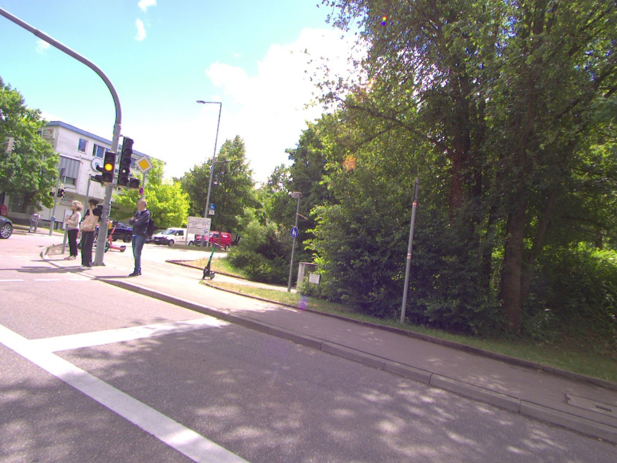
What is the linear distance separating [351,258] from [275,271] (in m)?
12.1

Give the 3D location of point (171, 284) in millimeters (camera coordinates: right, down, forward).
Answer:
(-3442, 1278, 9517)

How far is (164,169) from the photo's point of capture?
48.1 meters

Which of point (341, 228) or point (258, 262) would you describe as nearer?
point (341, 228)

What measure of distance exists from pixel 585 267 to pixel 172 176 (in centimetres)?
5632

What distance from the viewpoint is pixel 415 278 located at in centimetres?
868

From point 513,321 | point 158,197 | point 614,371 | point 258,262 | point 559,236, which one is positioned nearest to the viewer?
point 614,371

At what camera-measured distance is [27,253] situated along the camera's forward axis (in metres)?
12.4

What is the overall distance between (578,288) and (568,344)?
292 centimetres

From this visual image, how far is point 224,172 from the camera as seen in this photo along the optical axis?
2781 cm

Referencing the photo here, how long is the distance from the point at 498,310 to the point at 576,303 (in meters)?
4.06

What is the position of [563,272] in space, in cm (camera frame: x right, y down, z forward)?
(822, 127, 1217)

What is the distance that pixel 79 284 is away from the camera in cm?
803

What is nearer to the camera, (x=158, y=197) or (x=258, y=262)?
(x=258, y=262)

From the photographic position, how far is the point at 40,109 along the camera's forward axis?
111 ft

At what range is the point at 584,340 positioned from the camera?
921 centimetres

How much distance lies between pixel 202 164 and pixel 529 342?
23569 millimetres

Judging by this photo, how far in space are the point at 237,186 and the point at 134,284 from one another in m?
20.4

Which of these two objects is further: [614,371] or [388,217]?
[388,217]

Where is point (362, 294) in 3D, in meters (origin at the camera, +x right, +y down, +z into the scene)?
(1.36, 1.54, 9.57)

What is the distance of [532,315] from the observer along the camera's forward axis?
34.2ft

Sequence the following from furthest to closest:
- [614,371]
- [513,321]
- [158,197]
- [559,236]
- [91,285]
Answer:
[158,197] → [559,236] → [513,321] → [91,285] → [614,371]

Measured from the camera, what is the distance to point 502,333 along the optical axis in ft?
29.0
